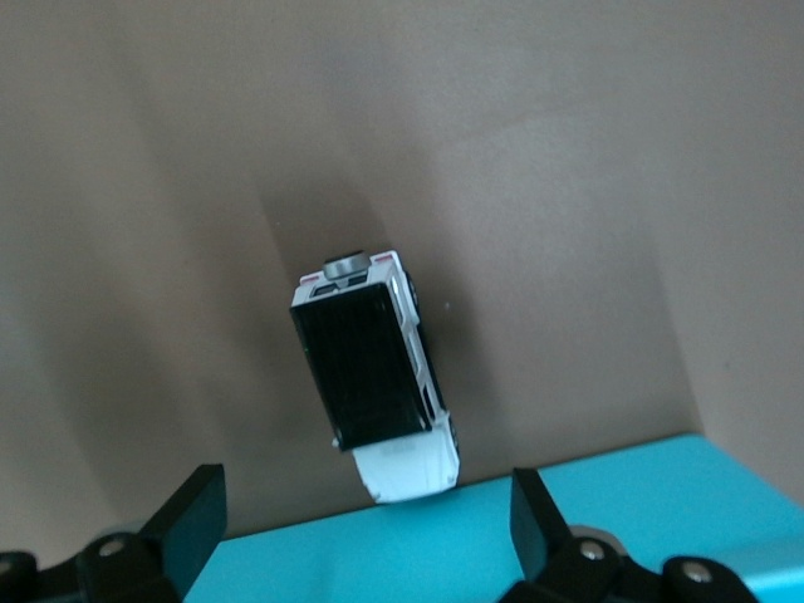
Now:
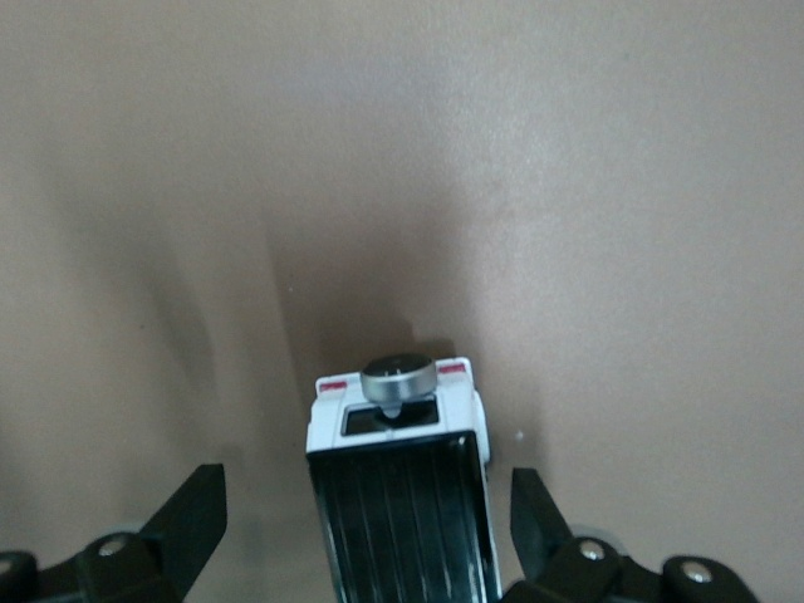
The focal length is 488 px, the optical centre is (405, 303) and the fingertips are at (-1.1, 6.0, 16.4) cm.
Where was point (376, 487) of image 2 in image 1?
[332, 324]
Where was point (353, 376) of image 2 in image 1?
[325, 272]
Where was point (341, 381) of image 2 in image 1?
[315, 276]
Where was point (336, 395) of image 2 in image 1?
[310, 282]
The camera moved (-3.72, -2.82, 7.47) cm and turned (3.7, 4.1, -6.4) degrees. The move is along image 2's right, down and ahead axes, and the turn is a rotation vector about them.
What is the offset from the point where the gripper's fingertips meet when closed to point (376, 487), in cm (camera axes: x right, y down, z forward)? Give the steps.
Match in image 1: (332, 324)
Lens distortion: small
Corrected for the turn = (332, 324) rotated by (-3.7, -4.1, 6.4) degrees = (292, 346)
Shift in y = 346 − 487 = -141 px
Pixels from centre = 346 − 303 = 43 px
Depth = (focal length × move down − pixels from centre × move ahead) / shift = (488 × (-2.82) − 43 × 7.47) / (-141) = (-1376.16 − 321.21) / (-141) = -1697.37 / (-141) = 12.0 cm
Right of the camera = (x − centre x) × depth / focal length = (376 − 405) × 12.0 / 488 = -0.7 cm
Down from the camera = (y − centre y) × depth / focal length = (487 − 303) × 12.0 / 488 = 4.5 cm
From the fingertips = (right, down, depth) − fingertips = (-0.7, 4.5, 12.0) − (-1.1, 6.0, 16.4) = (0.4, -1.5, -4.4) cm
Between the fingers? no
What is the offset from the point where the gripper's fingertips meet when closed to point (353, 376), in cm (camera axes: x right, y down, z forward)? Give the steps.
Match in image 1: (325, 272)
Lens distortion: small
Corrected for the turn = (325, 272) rotated by (-3.7, -4.1, 6.4) degrees = (291, 293)
Shift in y = 293 − 376 = -83 px
Pixels from centre = 293 − 303 = -10 px
Depth = (focal length × move down − pixels from centre × move ahead) / shift = (488 × (-2.82) − (-10) × 7.47) / (-83) = (-1376.16 − (-74.7)) / (-83) = -1301.46 / (-83) = 15.7 cm
Right of the camera = (x − centre x) × depth / focal length = (353 − 405) × 15.7 / 488 = -1.7 cm
Down from the camera = (y − centre y) × depth / focal length = (376 − 303) × 15.7 / 488 = 2.3 cm
From the fingertips = (right, down, depth) − fingertips = (-1.7, 2.3, 15.7) − (-1.1, 6.0, 16.4) = (-0.6, -3.7, -0.7) cm
Between the fingers? no
